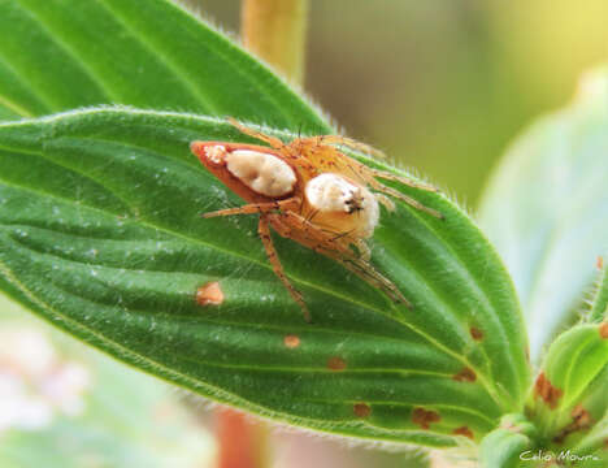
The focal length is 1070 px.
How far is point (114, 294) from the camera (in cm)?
3.5
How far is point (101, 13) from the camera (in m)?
0.038
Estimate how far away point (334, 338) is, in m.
0.037
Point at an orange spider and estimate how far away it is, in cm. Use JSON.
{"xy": [308, 198], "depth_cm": 4.5}
